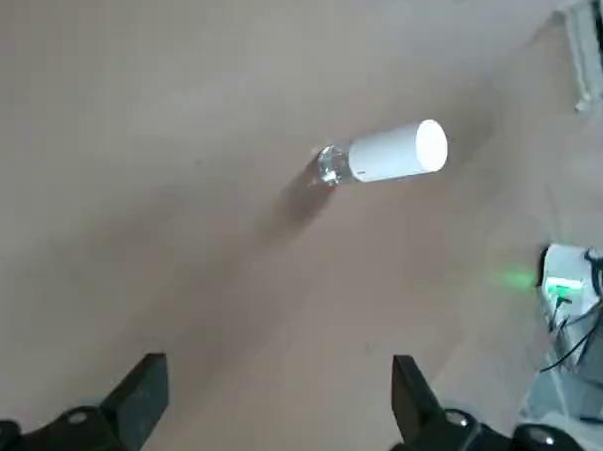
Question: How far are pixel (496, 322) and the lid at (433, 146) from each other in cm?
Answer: 60.4 cm

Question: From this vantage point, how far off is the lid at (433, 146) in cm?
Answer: 44.4 cm

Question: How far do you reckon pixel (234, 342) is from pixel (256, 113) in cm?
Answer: 30.1 cm

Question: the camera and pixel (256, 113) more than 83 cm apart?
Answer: no

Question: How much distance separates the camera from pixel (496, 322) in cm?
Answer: 86.9 cm

